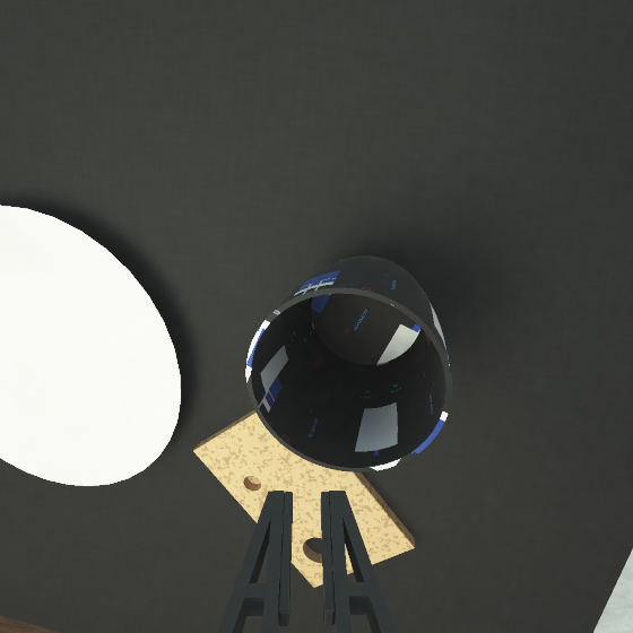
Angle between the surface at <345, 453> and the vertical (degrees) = 1
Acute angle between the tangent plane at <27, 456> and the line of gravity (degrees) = 75
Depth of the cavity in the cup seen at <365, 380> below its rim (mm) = 84
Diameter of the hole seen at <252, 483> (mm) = 13
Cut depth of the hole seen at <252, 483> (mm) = 7
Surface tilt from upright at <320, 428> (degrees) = 2
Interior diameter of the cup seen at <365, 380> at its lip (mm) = 79
